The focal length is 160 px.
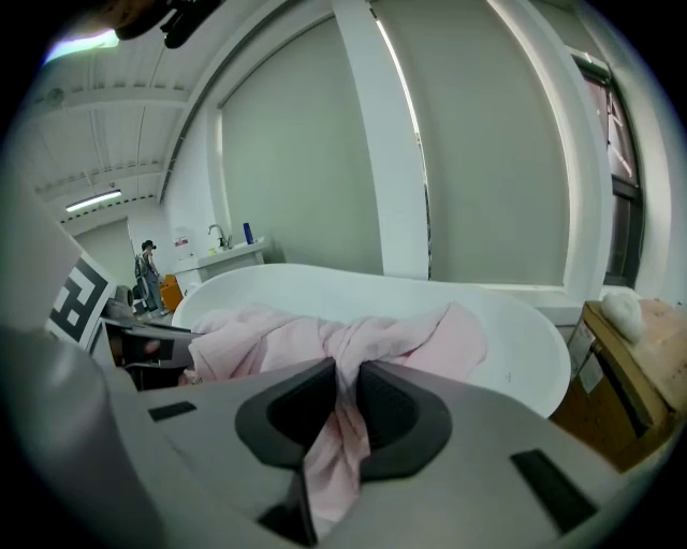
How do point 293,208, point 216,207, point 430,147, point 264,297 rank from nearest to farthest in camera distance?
point 430,147 < point 264,297 < point 293,208 < point 216,207

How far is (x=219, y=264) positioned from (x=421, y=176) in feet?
3.71

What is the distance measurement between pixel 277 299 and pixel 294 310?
0.12 meters

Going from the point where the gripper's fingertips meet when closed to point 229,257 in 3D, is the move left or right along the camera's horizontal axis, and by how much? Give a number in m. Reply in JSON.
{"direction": "left", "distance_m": 0.688}

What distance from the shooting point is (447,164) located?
23.25 inches

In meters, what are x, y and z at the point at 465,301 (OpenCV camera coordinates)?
(0.499, 0.090, 0.584)

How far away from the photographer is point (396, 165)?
57.6 centimetres

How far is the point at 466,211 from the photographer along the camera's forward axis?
24.80 inches

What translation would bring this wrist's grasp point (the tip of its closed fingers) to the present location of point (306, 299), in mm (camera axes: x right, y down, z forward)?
(-220, 62, 823)

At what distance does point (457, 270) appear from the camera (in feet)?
2.43

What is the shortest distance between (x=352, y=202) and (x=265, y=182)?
78.2cm

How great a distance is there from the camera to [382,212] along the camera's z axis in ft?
2.21

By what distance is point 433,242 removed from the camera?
75.2 cm

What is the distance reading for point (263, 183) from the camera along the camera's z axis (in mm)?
1113

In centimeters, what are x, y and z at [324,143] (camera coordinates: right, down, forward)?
(-12.4, -82.8, 80.5)

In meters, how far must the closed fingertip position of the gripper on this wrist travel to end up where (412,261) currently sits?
0.67

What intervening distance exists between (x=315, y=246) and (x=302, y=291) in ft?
1.14

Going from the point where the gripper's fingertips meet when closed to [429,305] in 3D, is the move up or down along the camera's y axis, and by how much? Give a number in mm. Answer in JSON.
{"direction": "down", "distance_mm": 55}

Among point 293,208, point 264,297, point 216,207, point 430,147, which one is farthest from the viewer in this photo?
point 216,207

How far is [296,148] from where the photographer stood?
0.89 metres

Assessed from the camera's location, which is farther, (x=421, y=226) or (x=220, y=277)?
(x=220, y=277)

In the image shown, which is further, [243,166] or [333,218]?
[243,166]

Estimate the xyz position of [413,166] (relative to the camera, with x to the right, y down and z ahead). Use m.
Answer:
(0.276, -0.459, 0.549)

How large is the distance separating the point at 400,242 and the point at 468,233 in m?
0.36

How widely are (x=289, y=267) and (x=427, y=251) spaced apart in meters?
0.74

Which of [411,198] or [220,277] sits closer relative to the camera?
[411,198]

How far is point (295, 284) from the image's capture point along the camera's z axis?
91.8cm
